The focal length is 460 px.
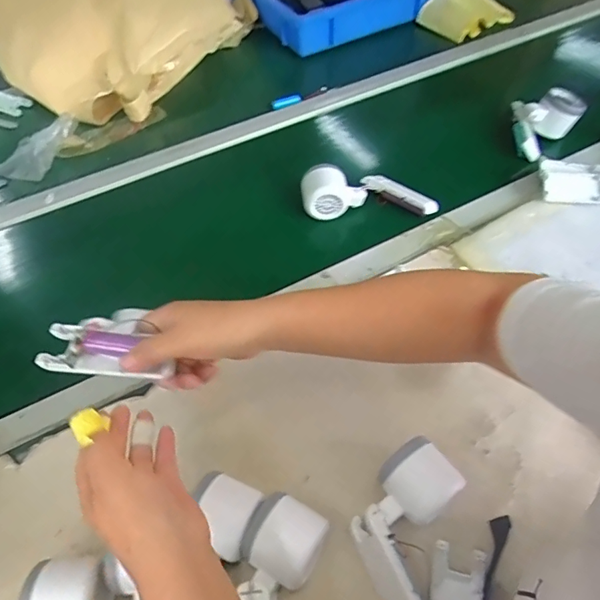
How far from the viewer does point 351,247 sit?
0.67 meters

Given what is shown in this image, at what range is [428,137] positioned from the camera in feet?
3.18

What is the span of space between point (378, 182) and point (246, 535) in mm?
458

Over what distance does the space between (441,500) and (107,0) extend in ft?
2.96

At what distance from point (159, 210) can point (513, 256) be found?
48.0 cm

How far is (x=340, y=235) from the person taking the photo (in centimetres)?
66.4

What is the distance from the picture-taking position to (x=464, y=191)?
1.05 m

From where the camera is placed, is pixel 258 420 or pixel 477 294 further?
pixel 258 420

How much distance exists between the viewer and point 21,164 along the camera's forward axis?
707mm

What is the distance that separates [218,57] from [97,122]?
10.81 inches

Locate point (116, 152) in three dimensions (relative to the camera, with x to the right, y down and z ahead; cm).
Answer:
(-30.6, -24.6, 76.7)

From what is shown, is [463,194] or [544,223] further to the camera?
[463,194]

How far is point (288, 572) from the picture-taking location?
14.23 inches

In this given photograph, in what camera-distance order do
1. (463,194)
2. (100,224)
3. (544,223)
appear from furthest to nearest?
(463,194), (100,224), (544,223)

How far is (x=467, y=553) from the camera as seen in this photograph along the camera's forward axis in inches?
15.31

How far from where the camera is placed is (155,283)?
693 millimetres

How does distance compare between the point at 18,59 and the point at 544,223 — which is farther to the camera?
the point at 18,59

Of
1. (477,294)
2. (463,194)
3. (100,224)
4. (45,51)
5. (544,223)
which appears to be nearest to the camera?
(477,294)

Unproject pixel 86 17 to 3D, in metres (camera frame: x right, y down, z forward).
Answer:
(-0.361, -0.478, 0.778)

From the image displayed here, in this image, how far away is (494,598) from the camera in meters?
0.38

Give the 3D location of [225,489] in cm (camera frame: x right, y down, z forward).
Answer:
(-6.5, 16.5, 40.1)

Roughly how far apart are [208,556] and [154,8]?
889 mm

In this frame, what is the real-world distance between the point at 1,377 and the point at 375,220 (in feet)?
2.82
